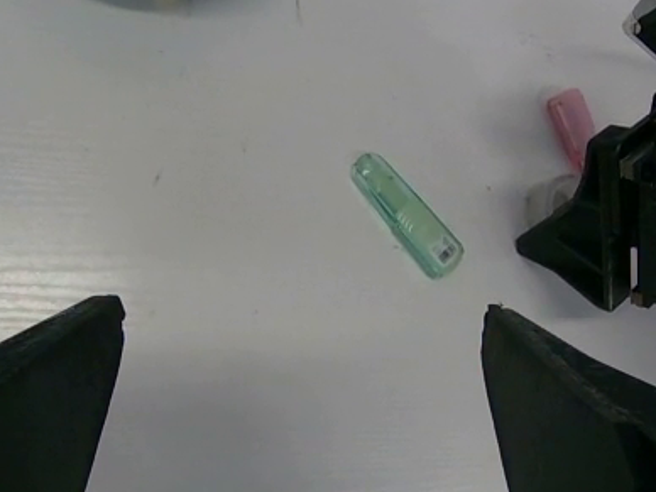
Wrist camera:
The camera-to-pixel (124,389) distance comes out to 32.6 centimetres.
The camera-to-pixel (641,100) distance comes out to 48.5 centimetres.
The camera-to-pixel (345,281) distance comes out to 37.8 centimetres.
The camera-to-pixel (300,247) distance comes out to 37.1 centimetres.
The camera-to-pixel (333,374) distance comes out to 36.7 centimetres.
